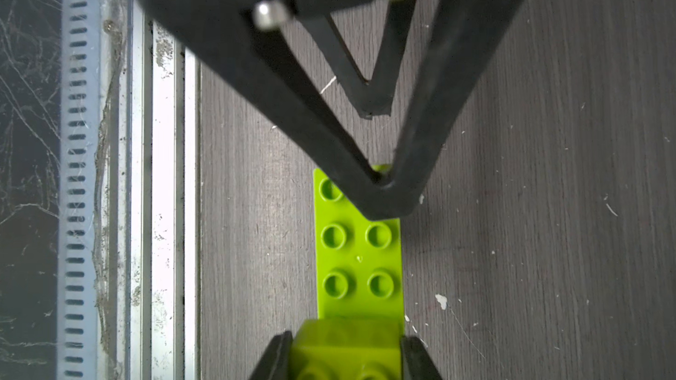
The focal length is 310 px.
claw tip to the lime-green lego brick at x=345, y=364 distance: 1.1 cm
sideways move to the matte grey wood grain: Right 17.3 cm
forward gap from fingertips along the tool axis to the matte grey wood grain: 11.4 cm
